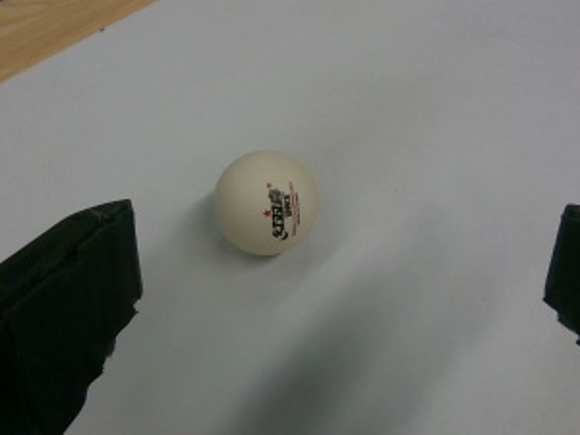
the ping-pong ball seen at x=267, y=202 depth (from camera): 146 mm.
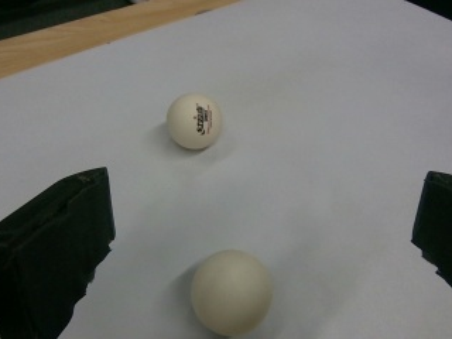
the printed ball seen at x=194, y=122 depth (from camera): 206 mm.
